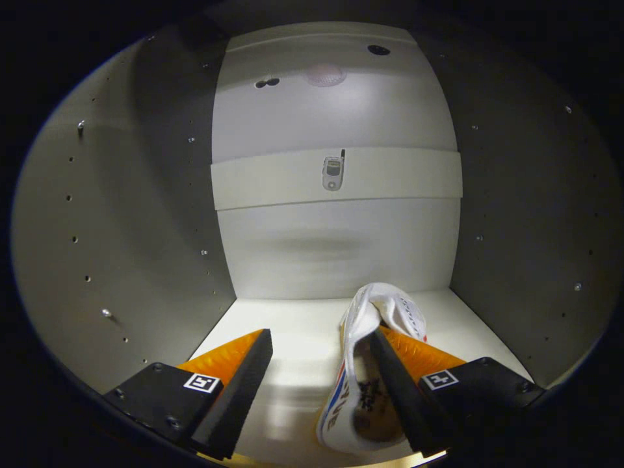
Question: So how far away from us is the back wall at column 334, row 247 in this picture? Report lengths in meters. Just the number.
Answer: 0.275

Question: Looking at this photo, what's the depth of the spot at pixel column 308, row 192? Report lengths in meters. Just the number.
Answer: 0.258

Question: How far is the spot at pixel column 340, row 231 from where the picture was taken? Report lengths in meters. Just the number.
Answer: 0.268

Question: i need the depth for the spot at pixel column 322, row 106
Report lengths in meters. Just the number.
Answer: 0.228

